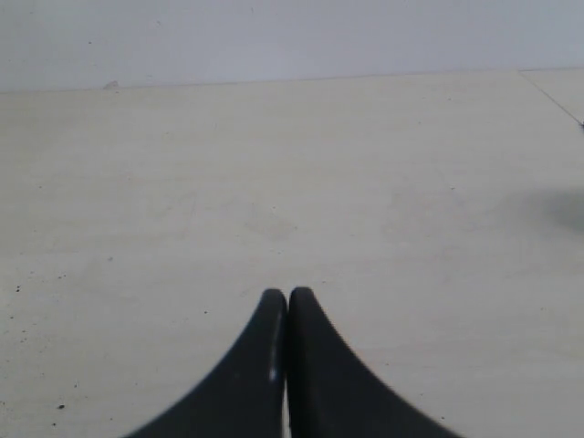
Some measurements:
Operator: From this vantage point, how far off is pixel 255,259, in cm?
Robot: 36.1 centimeters
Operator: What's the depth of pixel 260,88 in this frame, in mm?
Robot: 649 millimeters
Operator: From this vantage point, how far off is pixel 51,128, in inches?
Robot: 22.3 inches
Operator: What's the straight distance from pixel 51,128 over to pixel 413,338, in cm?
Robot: 49.8 centimeters
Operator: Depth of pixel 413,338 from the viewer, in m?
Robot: 0.297 meters
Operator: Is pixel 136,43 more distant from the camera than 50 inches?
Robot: no
